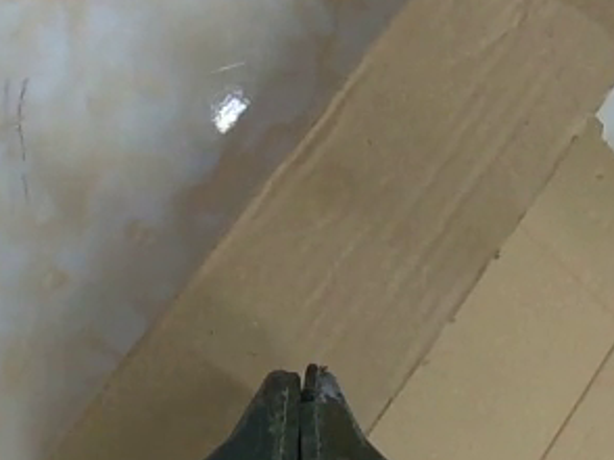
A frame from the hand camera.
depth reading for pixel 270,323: 6.6 in.
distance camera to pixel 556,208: 11.9 in.
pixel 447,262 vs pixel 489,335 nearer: Pixel 447,262.
